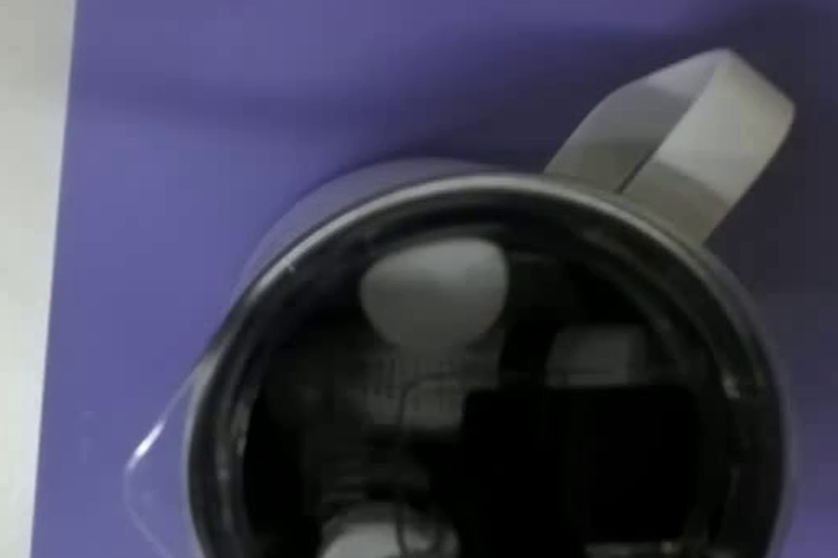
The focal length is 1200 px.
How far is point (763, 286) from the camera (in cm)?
26.3
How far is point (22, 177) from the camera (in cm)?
26.1
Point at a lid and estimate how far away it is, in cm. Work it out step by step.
Location: (402, 349)
Endpoints: (188, 383), (783, 399)
Apparent size = √((783 - 188)² + (399 - 383)²) = 595 px
Real size ≈ 8.3 cm
Depth = focal length × real size / apparent size = 1200 × 8.3 / 595 = 16.7 cm
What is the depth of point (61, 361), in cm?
26.9
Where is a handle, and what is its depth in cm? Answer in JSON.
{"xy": [714, 147], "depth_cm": 17.3}
